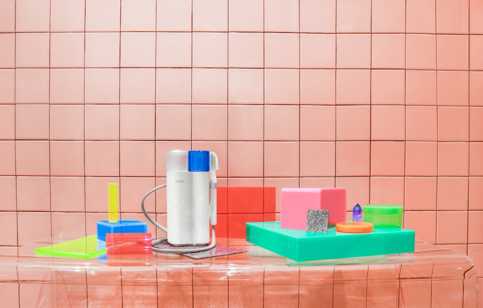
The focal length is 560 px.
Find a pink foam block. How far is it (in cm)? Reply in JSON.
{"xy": [310, 201], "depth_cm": 115.3}
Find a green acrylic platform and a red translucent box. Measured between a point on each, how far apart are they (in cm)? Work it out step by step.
Green acrylic platform: pixel (329, 242), depth ≈ 106.8 cm
Red translucent box: pixel (129, 245), depth ≈ 112.4 cm
Offset in the image plane ≈ 39.3 cm
Depth offset = 112.4 - 106.8 = 5.6 cm
Straight-line distance = √(offset in the image plane² + depth offset²) = √(39.3² + 5.6²) = 39.7 cm
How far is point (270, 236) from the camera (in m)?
1.136
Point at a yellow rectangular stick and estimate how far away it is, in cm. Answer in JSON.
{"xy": [112, 202], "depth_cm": 126.5}
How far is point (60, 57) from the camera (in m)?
1.444
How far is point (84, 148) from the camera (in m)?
1.441
